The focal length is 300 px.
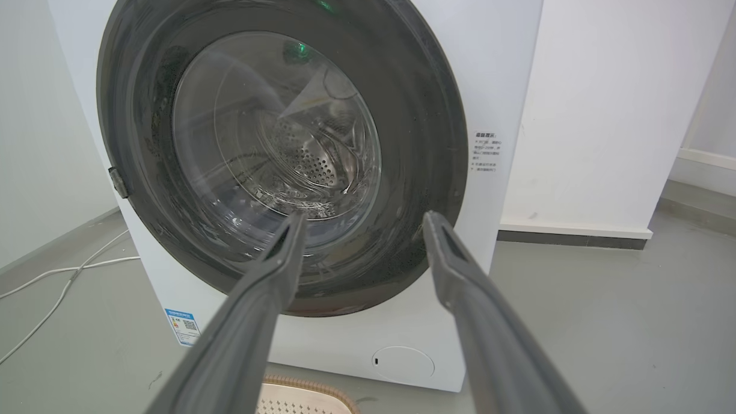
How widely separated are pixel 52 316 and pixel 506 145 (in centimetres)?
121.0

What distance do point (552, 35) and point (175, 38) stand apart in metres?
0.841

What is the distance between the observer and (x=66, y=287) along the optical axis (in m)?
0.890

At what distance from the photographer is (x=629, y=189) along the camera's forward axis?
84.7 cm

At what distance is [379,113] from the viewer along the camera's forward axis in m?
0.331

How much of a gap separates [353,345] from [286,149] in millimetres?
379

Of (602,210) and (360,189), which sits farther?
(602,210)

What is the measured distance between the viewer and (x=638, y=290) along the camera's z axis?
2.573 ft

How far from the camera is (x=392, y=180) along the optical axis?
14.24 inches

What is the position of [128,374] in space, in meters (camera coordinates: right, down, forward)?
(-0.537, 0.376, 0.629)

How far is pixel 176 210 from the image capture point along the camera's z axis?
461 mm

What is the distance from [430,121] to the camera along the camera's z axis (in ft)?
1.012

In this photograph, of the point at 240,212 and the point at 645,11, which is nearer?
the point at 240,212

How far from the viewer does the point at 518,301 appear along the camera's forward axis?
2.528 ft

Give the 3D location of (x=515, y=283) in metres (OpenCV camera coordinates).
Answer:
(0.410, 0.214, 0.834)

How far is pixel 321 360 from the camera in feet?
1.968

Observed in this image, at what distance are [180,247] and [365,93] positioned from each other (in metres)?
0.389

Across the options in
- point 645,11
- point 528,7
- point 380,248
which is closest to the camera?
point 528,7

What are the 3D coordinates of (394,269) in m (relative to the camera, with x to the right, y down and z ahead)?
(0.036, 0.085, 0.407)

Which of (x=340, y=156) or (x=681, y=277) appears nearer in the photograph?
(x=340, y=156)

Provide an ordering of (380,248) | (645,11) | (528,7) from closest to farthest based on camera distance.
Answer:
(528,7)
(380,248)
(645,11)

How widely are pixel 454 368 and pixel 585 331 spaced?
38.3 centimetres

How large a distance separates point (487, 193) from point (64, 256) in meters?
1.479
